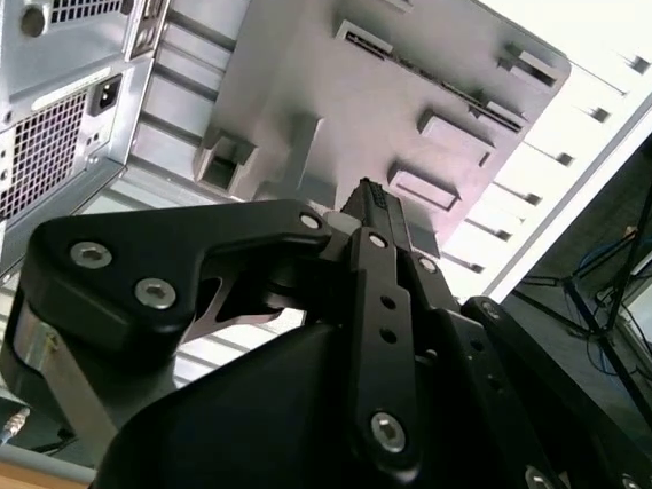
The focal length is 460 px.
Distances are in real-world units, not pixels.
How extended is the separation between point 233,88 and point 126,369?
0.291 m

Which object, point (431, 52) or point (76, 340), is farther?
point (431, 52)

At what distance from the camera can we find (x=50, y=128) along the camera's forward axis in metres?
0.259

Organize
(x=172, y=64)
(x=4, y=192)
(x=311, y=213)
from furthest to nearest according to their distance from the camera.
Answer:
(x=172, y=64), (x=4, y=192), (x=311, y=213)

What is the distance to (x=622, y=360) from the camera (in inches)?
39.29

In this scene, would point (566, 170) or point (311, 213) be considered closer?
point (311, 213)

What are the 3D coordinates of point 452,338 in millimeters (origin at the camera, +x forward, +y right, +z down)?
(96, 27, 20)

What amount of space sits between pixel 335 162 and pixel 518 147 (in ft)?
0.468

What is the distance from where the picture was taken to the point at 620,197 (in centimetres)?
121.6

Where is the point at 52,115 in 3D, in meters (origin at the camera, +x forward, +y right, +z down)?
(0.249, -0.149, -0.071)

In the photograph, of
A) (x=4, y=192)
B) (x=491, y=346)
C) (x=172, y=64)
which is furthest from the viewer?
(x=172, y=64)

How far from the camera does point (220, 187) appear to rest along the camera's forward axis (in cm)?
33.5

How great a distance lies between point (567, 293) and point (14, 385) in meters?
1.422

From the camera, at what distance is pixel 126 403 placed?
0.072 m

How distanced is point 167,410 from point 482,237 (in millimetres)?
366

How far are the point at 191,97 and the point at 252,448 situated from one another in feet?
1.068

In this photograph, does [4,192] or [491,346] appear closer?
[491,346]

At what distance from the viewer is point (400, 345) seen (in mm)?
86

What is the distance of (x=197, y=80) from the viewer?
0.336 metres

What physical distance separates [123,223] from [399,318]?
0.189 ft

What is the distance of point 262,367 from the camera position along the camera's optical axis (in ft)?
0.251

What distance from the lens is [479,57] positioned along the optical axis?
306mm

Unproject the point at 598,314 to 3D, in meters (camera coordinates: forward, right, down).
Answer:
(1.108, 0.682, 0.175)
